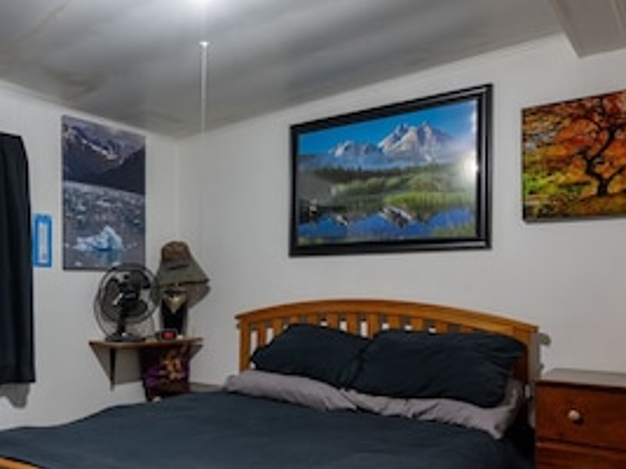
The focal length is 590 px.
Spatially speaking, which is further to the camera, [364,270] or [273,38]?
[364,270]

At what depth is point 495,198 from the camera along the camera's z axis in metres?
2.90

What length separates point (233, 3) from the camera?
2283 millimetres

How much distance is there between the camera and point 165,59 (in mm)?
2710

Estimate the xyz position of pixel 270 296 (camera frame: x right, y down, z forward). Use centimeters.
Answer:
(-28, 37, 344)

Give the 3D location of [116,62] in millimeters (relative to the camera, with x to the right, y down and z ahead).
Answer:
(-918, -781, 2659)

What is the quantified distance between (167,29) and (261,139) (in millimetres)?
1230

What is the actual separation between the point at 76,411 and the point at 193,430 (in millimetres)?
1332

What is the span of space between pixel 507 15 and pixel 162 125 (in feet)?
6.43

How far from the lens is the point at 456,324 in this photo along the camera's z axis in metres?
2.89

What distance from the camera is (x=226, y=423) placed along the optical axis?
223cm

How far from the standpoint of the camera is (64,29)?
7.55 feet

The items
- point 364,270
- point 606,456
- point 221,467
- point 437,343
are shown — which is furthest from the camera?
point 364,270

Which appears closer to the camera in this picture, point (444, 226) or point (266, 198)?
point (444, 226)

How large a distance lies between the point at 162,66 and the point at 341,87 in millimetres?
948

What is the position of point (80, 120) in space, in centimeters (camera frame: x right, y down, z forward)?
(-134, -65, 325)

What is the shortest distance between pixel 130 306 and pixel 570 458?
7.41ft

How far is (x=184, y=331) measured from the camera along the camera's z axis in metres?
3.66

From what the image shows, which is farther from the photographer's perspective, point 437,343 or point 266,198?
point 266,198

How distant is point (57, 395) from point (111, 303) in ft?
2.00

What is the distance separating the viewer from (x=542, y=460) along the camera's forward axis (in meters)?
2.21

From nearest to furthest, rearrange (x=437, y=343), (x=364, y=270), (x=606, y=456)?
(x=606, y=456) < (x=437, y=343) < (x=364, y=270)

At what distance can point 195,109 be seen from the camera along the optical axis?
3.42 metres
